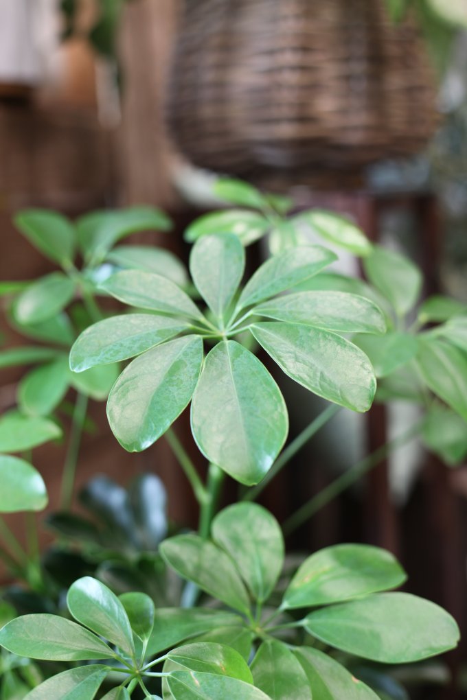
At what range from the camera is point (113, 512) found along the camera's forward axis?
540 millimetres

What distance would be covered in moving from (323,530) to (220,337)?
1329 mm

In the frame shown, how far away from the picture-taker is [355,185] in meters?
0.91

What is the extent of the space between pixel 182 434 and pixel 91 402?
19 centimetres

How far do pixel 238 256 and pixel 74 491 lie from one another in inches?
32.0

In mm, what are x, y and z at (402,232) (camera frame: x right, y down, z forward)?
(323, -225, 1194)

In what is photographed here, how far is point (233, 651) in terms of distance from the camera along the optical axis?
27 cm

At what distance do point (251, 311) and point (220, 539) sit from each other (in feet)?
0.49

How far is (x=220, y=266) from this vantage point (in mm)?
323

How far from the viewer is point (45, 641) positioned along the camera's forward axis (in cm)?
27

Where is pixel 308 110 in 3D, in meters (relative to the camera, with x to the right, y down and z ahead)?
(0.09, -0.29, 0.75)

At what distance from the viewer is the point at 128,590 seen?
0.42 meters

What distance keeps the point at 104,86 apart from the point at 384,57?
675 millimetres

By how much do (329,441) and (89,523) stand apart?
0.74m

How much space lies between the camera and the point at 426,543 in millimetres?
1521

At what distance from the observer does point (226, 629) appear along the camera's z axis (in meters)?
0.32

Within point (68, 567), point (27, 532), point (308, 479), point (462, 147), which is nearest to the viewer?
point (68, 567)

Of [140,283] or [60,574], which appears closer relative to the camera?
[140,283]

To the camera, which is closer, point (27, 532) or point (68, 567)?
point (68, 567)

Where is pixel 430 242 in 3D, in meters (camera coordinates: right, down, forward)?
(0.35, -0.19, 1.12)

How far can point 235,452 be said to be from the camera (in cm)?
23

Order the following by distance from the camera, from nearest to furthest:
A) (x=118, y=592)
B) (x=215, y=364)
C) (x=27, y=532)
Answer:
1. (x=215, y=364)
2. (x=118, y=592)
3. (x=27, y=532)

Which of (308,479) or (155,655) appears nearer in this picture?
(155,655)
